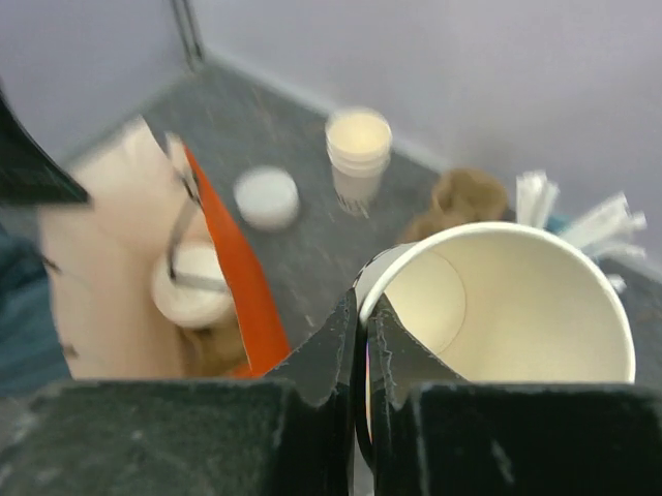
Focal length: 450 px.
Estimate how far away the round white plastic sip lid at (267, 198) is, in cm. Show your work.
Real size ≈ 10.6 cm
Endpoints: (257, 167), (278, 230)
Apparent size = √((278 − 257)² + (230 − 167)²) = 66 px
Depth = focal length × real size ÷ apparent size = 450 × 10.6 ÷ 66 = 72.3 cm
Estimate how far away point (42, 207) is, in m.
0.353
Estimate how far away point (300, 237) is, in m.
0.685
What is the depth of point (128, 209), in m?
0.418
